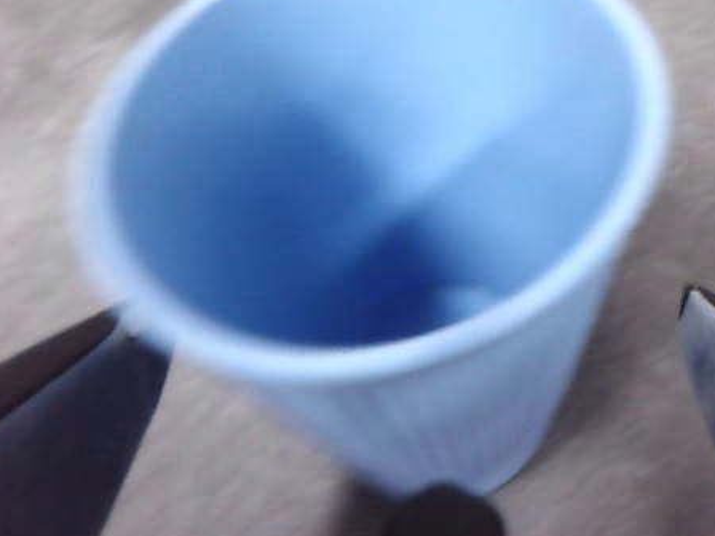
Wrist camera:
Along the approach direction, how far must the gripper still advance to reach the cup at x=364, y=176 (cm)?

1.9 centimeters

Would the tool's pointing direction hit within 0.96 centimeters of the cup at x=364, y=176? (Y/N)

N

